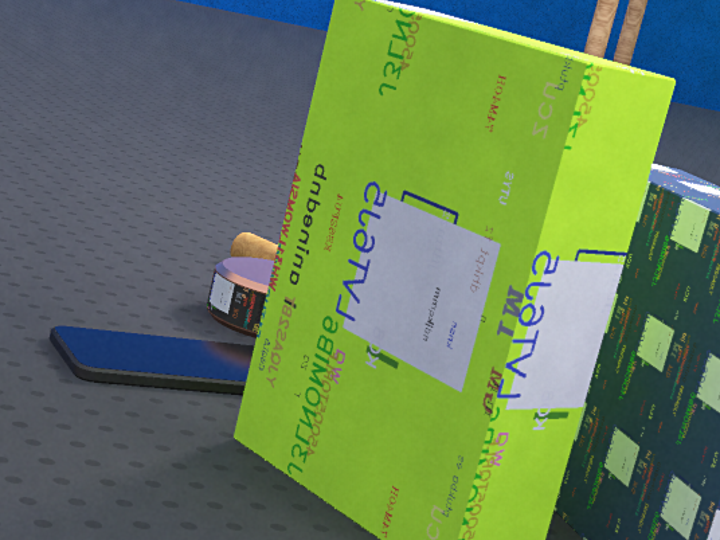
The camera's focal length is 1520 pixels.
- Given the phone seen at [153, 360] and the box seen at [447, 278], return the one farther from the camera. Return JSON.
- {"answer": "phone"}
- Given the spot at [454, 73] and the spot at [110, 157], return the one farther from the camera. Return JSON.
- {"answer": "spot at [110, 157]"}
- Given the spot at [503, 39] and the spot at [652, 191], return the one farther from the camera. Return JSON.
- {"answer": "spot at [652, 191]"}
- How far from the camera would you say the spot at [528, 214] is in cm? Return JSON.
- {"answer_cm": 62.2}
- If I'm looking through this camera, how far away is the spot at [391, 492] in cm? Return JSON.
- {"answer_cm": 67.6}
